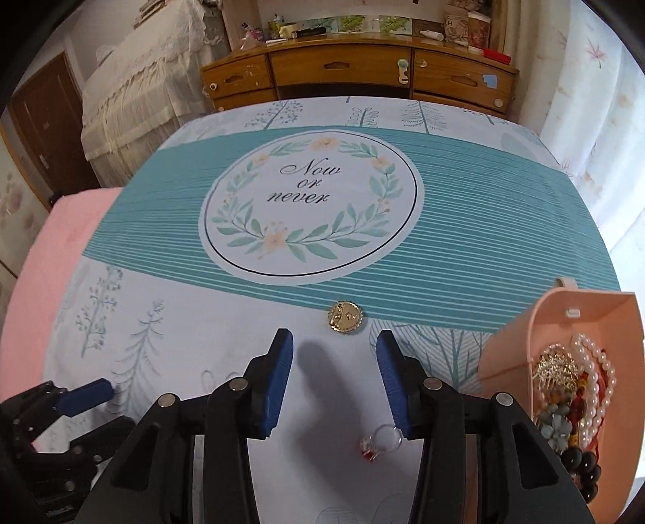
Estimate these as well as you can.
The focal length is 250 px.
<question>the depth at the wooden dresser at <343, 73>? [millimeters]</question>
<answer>Estimated at 619 mm.</answer>
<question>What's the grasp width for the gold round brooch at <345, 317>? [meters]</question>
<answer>Maybe 0.019 m.</answer>
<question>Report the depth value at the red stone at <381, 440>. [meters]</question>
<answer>Roughly 0.105 m from the viewpoint.</answer>
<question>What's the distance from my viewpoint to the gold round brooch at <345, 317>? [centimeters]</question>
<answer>Maybe 13.8 cm.</answer>
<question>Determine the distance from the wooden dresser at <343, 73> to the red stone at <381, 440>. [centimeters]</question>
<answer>Somewhere around 92.5 cm.</answer>
